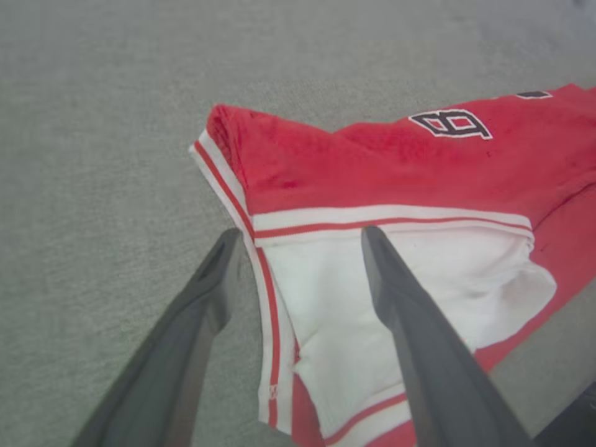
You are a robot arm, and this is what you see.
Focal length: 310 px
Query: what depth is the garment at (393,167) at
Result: 0.200 meters
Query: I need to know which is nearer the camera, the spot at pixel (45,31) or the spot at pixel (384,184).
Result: the spot at pixel (384,184)
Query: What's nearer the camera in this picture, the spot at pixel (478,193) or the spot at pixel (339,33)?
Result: the spot at pixel (478,193)
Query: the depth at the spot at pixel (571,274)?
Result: 0.198 meters
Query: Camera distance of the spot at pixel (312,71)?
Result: 0.237 meters
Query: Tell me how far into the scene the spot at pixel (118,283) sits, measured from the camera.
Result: 0.154 meters
